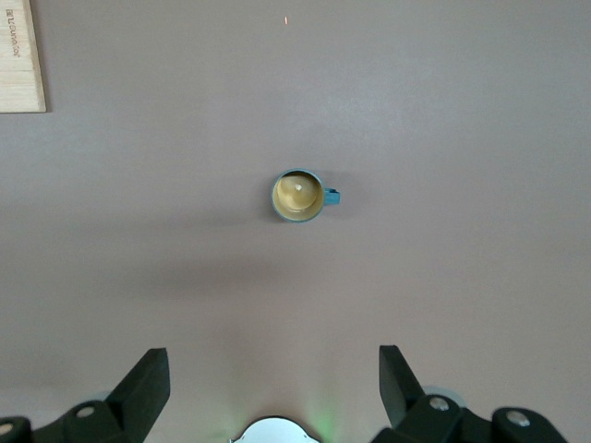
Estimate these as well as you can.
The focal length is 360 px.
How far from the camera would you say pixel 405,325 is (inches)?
It's roughly 26.7 in from the lens.
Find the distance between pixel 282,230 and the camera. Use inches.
Estimated at 25.5 in.
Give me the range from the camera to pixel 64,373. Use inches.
Estimated at 28.0 in.
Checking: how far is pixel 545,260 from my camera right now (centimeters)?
Approximately 64.9 cm.
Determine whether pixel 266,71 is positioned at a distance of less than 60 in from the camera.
yes
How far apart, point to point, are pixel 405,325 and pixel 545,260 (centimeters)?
Somewhere around 28.0 cm.
